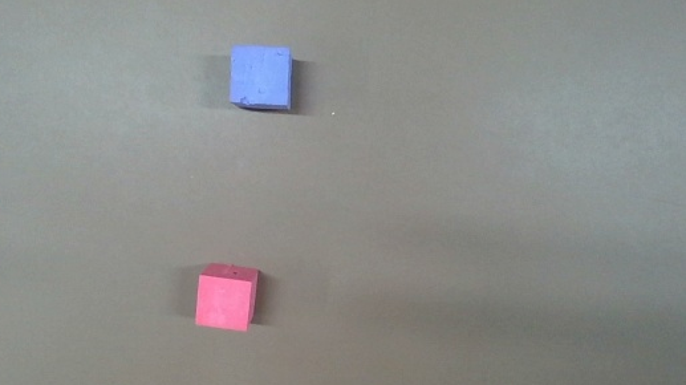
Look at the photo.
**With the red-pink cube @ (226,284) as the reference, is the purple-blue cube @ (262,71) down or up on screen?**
up

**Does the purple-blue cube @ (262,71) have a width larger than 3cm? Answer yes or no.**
yes

